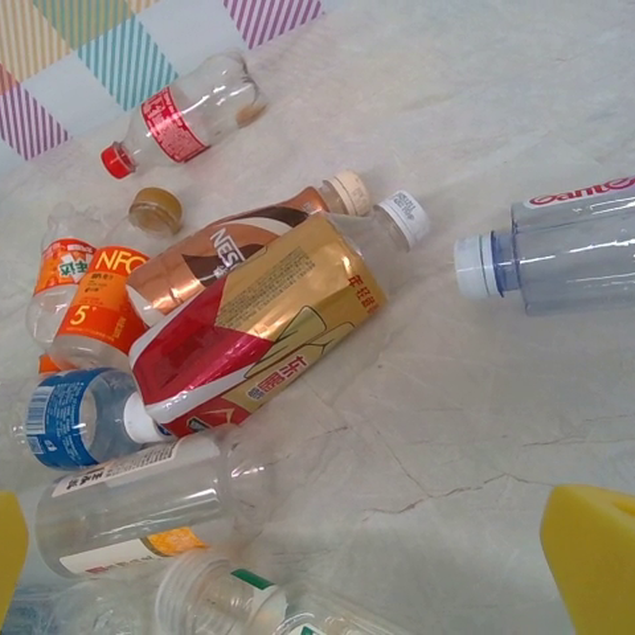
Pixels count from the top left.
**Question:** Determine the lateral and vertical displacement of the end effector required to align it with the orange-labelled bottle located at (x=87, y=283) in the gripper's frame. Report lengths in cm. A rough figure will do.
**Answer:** left: 13cm, then down: 6cm

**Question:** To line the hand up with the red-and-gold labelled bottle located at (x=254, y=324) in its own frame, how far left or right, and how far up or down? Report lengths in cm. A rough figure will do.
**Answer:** left: 1cm, then down: 5cm

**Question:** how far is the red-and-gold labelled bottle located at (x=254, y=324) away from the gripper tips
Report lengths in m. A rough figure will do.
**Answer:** 0.18m

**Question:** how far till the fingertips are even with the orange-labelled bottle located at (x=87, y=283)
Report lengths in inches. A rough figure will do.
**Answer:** 10in

